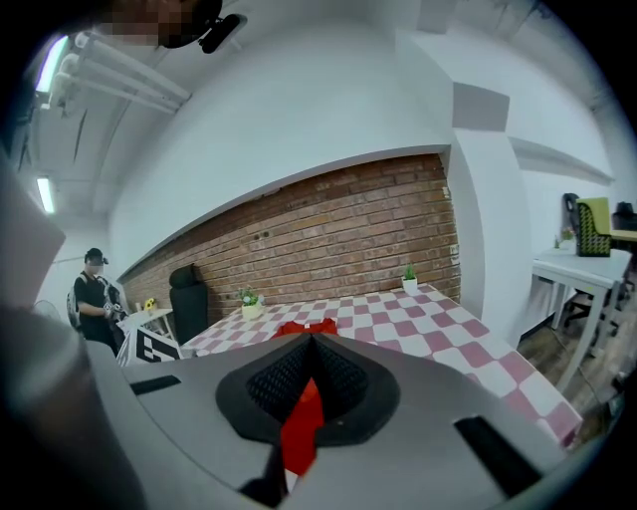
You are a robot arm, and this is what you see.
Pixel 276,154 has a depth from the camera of 65.0 cm.
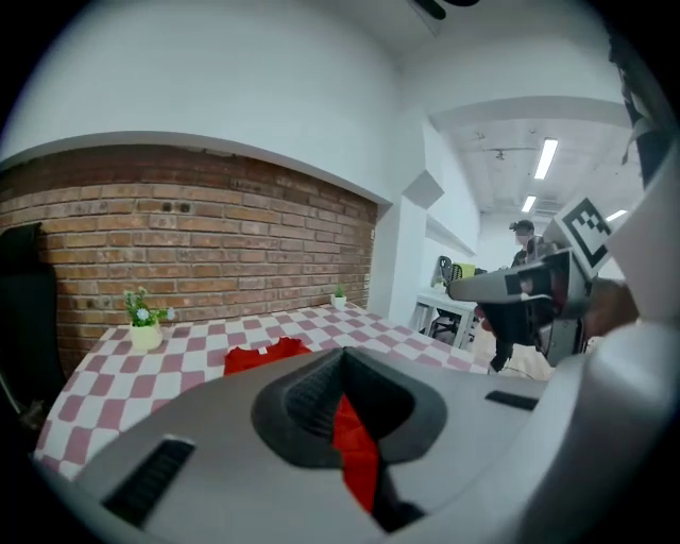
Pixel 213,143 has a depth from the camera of 37.6 cm.
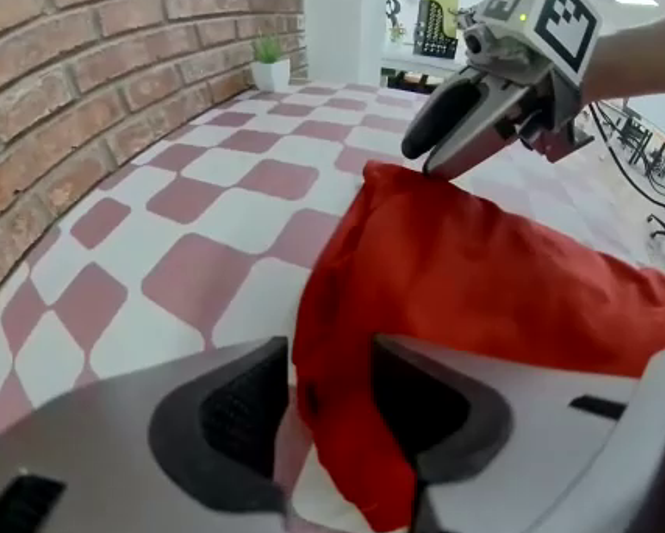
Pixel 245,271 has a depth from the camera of 18.3 cm.
